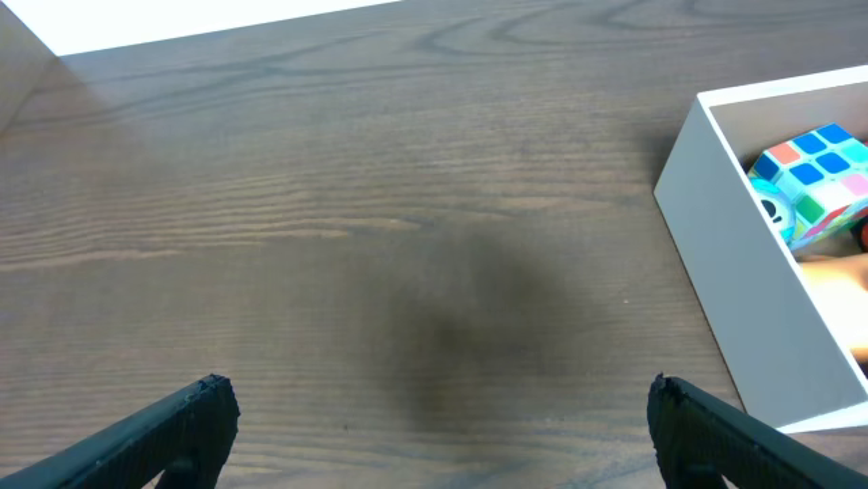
> Lateral offset direction of the round blue-and-grey toy relative to the TCP: left or right?
a) left b) right
b
> How far forward along the tool axis does the round blue-and-grey toy sit relative to the gripper's fingertips?
a) 0.335 meters b) 0.185 meters c) 0.608 meters
b
> Do we move right or left to line up with the colourful puzzle cube at (815,165)?
a) right b) left
a
